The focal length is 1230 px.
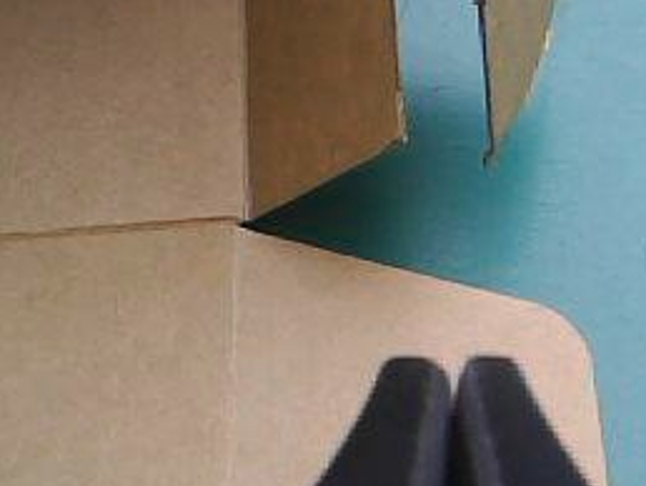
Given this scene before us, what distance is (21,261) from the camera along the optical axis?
358 mm

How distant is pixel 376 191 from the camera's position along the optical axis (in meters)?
0.381

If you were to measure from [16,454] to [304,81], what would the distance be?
0.403 feet

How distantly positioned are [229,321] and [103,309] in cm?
3.5

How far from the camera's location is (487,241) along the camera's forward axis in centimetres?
37.1

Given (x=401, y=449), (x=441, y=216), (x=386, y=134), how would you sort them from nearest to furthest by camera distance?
(x=401, y=449) < (x=386, y=134) < (x=441, y=216)

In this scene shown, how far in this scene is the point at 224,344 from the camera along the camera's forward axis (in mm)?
342

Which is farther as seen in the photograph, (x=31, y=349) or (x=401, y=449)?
(x=31, y=349)

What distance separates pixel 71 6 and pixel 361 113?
120mm

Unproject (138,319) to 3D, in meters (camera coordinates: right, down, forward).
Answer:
(-0.050, 0.020, 0.347)

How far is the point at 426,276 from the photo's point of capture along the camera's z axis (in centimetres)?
35.7

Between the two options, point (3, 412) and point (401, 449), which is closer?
point (401, 449)

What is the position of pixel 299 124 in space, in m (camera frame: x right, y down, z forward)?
(-0.007, -0.033, 0.343)

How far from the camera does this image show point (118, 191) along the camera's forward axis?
1.192 feet

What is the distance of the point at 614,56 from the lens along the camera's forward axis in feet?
1.307

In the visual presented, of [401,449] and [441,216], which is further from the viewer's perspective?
[441,216]

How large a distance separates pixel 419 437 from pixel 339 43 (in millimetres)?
240

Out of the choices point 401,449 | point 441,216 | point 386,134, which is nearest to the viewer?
point 401,449

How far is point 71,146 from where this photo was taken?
37.0cm

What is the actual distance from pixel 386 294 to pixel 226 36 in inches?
3.72

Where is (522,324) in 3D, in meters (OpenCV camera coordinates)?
(0.057, 0.023, 0.351)

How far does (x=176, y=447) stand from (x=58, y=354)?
4.3 cm

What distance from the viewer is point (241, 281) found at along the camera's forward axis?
35.0cm
